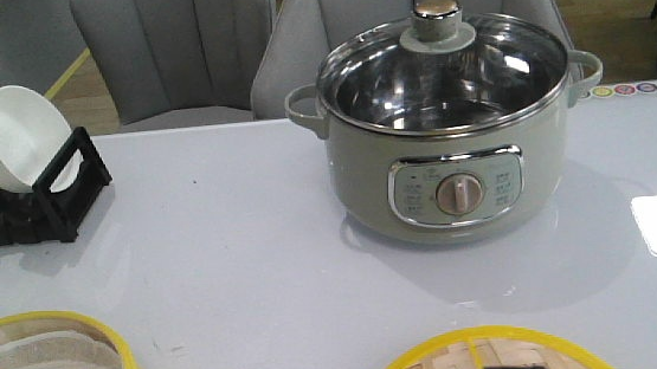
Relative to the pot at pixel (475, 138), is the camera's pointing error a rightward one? No
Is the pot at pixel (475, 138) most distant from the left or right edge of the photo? Left
